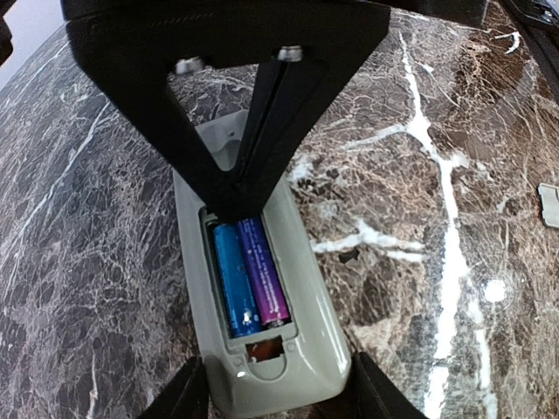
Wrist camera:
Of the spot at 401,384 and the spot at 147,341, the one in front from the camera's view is the spot at 401,384.
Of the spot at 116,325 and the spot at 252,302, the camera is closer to the spot at 252,302.
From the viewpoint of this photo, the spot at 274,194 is 4.4 inches away.
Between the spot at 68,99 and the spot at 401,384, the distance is 12.8 inches.
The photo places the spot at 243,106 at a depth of 6.6 inches.
